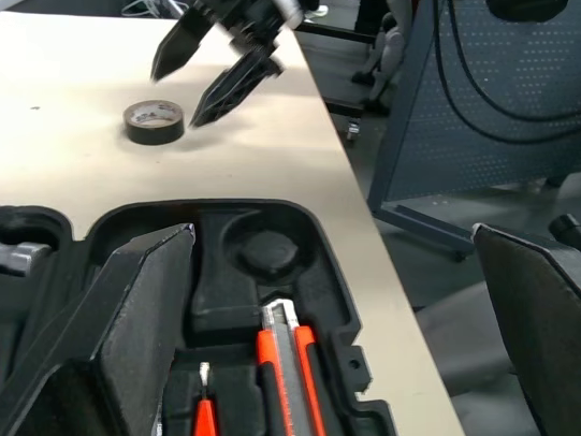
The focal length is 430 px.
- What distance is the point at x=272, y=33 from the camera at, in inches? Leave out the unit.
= 12.9
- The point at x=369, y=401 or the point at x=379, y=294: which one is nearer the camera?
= point at x=369, y=401
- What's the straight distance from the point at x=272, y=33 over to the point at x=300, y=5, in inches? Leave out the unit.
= 1.2
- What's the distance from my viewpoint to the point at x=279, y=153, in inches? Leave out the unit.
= 14.8
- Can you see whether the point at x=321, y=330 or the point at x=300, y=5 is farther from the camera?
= point at x=300, y=5
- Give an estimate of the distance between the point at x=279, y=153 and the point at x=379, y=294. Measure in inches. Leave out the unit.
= 6.5
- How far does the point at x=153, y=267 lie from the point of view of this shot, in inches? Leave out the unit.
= 3.1
